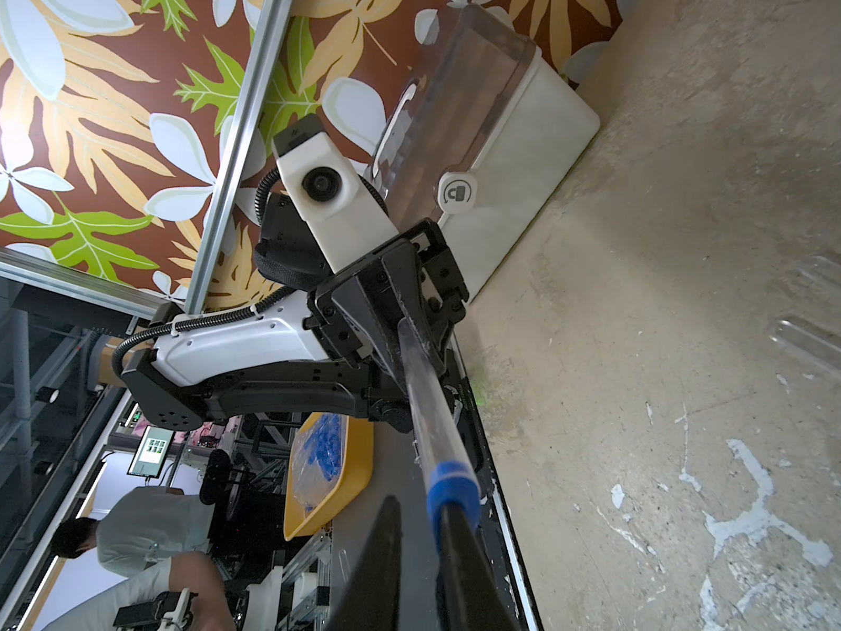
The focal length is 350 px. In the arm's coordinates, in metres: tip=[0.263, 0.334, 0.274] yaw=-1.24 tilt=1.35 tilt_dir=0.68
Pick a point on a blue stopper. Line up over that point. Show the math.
Blue stopper: pixel (452, 482)
Where the gripper would land: (800, 584)
Gap right in the image ~ 0.010 m, after correcting for the viewing angle (in raw pixels, the point is left of the landing spot)
Gap up in the image ~ 0.006 m
Image right, in the arm's axes = (cos(yaw), sin(yaw)) = (cos(-1.24), sin(-1.24)) = (0.325, -0.946)
Image up, in the arm's axes = (-sin(yaw), cos(yaw)) = (0.946, 0.325)
Move = gap right * image right + gap up * image up = 0.010 * (0.325, -0.946) + 0.006 * (0.946, 0.325) = (0.009, -0.008) m
New position = tip + move = (0.263, 0.334) + (0.009, -0.008) = (0.272, 0.326) m
Distance to move = sqrt(0.009**2 + (-0.008)**2) = 0.012 m
Lined up already (within 0.02 m)? 0.012 < 0.02, so yes
